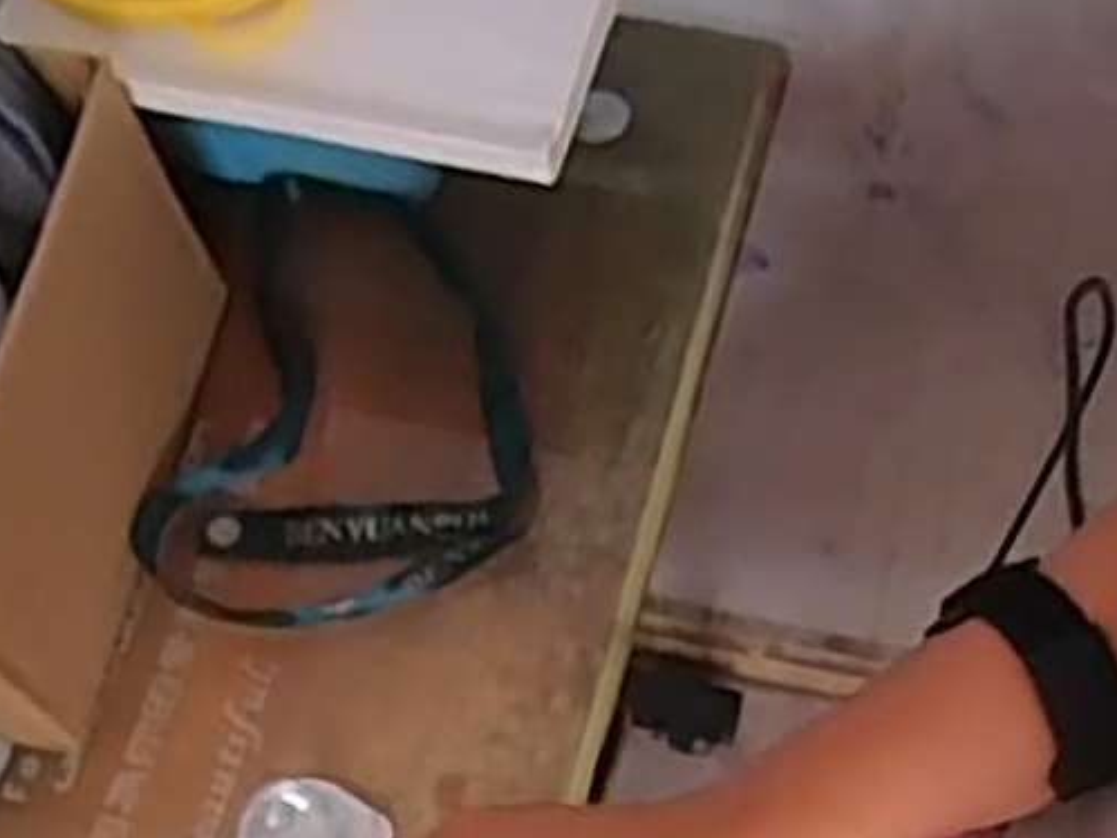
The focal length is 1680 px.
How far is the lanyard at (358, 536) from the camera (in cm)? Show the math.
Endpoints: (318, 179), (318, 629)
True size: about 16.7 cm
Apparent size = 629 - 179 = 450 px
Distance from the camera = focal length * true size / apparent size = 1680 * 16.7 / 450 = 62.3 cm
